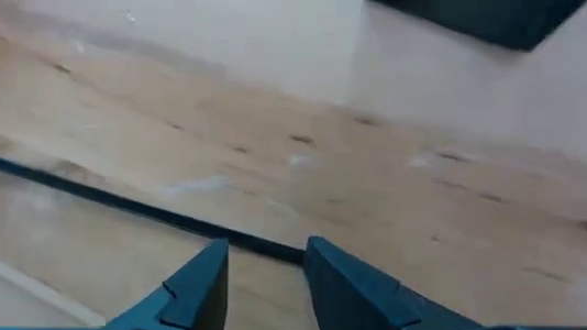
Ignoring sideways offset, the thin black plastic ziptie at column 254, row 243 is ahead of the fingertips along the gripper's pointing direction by 7 mm.
